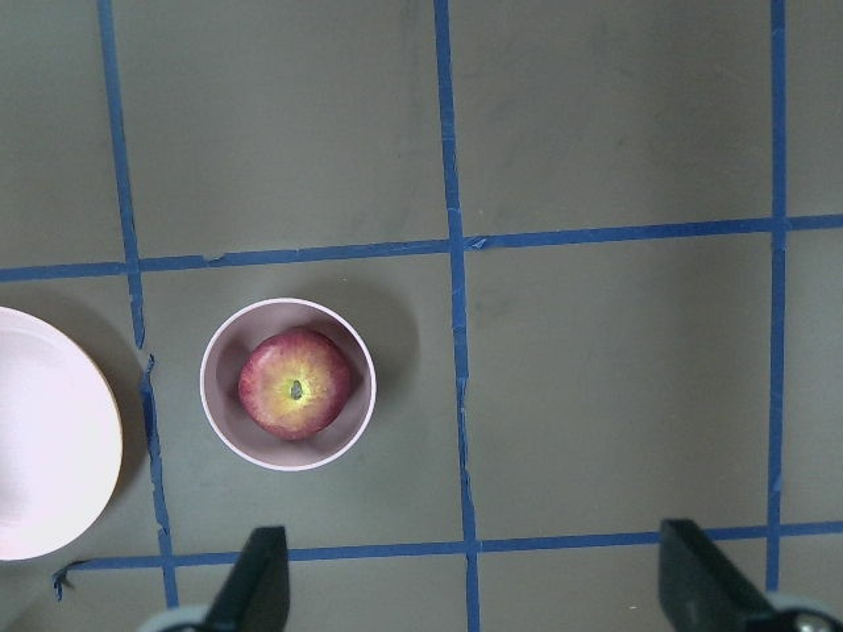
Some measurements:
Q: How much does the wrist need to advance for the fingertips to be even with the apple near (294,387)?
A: Around 237 millimetres to go.
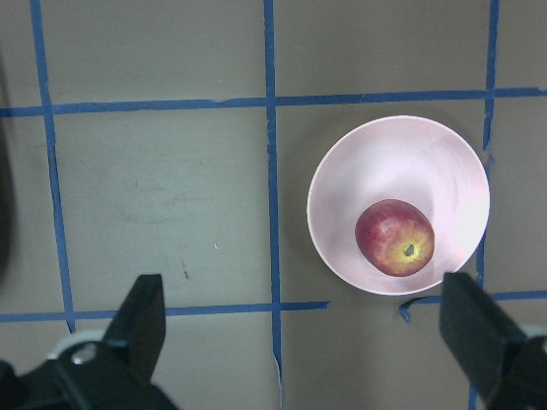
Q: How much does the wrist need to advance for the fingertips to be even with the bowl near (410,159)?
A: Around 355 millimetres to go.
